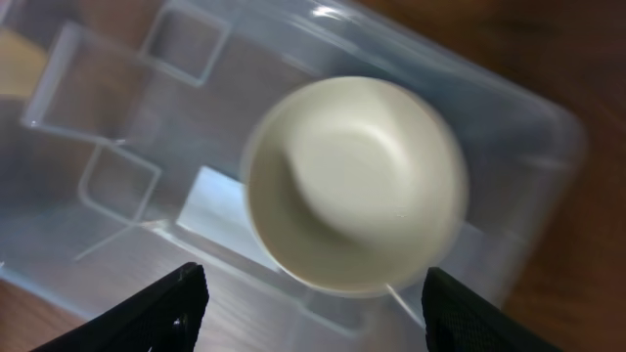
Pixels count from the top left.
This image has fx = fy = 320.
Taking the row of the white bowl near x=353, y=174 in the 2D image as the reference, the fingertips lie below it.
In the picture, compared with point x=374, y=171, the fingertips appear lower.
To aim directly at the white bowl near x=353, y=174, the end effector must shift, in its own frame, down.
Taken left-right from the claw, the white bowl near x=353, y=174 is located 4 centimetres to the right.
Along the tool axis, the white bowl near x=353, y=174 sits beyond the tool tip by 22 centimetres.
